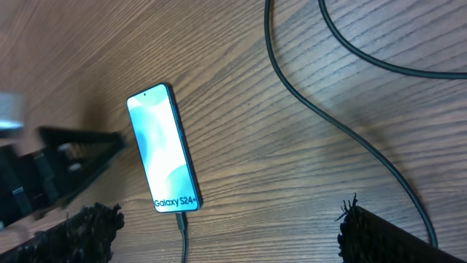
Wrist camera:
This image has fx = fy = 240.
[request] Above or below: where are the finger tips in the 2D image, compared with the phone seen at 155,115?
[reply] In the 2D image, the finger tips are below the phone seen at 155,115.
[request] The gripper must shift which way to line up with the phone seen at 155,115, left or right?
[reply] Left, that's it.
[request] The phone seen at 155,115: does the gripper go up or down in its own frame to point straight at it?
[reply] Move the gripper down.
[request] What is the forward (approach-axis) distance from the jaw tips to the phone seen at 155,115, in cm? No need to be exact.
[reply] That'd be 20 centimetres.
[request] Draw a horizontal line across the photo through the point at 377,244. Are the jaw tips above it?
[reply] Yes.
